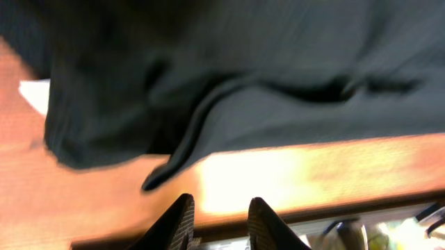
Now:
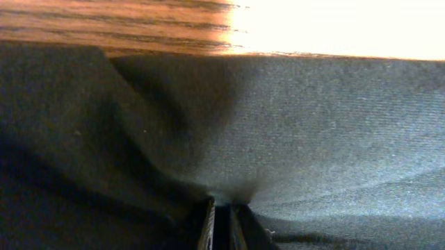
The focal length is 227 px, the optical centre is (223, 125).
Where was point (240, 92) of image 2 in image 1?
out of view
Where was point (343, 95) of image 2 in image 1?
out of view
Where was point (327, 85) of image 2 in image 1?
out of view
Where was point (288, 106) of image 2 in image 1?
out of view
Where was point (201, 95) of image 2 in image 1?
out of view
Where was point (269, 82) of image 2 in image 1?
out of view
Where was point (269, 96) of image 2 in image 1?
out of view
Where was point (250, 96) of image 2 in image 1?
out of view
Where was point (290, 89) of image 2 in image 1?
out of view
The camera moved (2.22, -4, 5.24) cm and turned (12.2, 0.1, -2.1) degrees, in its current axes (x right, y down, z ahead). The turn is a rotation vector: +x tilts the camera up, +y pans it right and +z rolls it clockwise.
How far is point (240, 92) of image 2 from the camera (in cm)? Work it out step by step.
Same point in image 1: out of view, so can't triangulate
Depth ≈ 7.7 cm
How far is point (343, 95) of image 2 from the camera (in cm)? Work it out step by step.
Same point in image 1: out of view, so can't triangulate
Depth ≈ 8.2 cm
